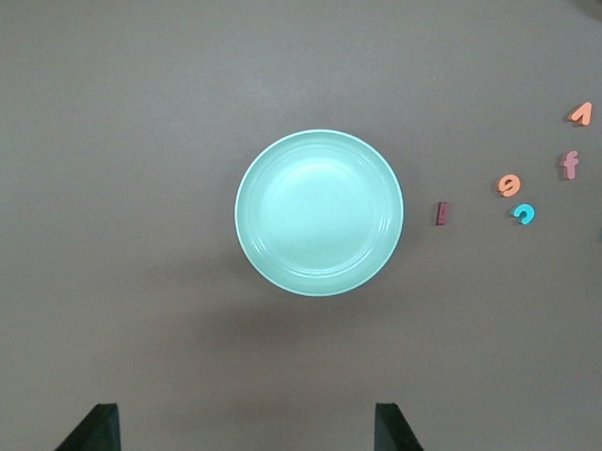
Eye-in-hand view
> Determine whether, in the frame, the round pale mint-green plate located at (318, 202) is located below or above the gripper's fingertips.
In the frame, the round pale mint-green plate located at (318, 202) is above the gripper's fingertips.
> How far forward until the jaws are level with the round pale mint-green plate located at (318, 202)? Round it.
37 cm along the approach axis.
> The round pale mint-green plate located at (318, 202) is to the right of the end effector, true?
yes
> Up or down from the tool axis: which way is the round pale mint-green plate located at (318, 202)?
Go up.
